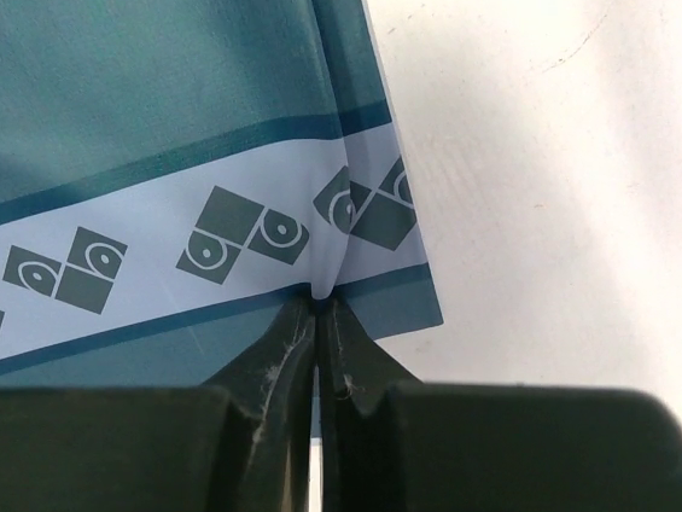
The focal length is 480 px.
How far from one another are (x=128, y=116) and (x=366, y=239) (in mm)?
75

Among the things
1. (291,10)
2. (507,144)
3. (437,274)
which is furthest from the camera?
(437,274)

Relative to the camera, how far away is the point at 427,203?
139mm

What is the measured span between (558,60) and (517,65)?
0.033 ft

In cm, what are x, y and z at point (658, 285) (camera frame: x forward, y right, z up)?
(15.6, 10.3, -1.0)

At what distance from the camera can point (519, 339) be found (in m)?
0.168

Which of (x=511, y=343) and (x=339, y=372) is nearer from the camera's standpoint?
(x=339, y=372)

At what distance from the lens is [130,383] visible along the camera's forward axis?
0.553ft

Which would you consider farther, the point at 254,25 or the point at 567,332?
the point at 567,332

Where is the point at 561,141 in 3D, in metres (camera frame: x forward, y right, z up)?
(0.130, 0.060, 0.031)

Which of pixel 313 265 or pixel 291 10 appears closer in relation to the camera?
pixel 291 10

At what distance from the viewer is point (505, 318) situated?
0.535 ft

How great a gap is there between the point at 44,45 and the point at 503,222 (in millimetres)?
133

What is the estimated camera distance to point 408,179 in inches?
5.29

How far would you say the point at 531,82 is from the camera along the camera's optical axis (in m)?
0.121

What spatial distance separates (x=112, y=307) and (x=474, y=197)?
119 mm

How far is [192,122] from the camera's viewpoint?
0.124 metres

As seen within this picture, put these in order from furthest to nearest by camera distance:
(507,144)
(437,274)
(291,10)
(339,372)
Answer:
1. (437,274)
2. (507,144)
3. (291,10)
4. (339,372)

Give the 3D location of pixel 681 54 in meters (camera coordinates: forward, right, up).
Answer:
(0.118, 0.084, 0.050)

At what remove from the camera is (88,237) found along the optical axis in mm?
139

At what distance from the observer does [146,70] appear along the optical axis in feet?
0.383

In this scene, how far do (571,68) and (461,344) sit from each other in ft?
0.310
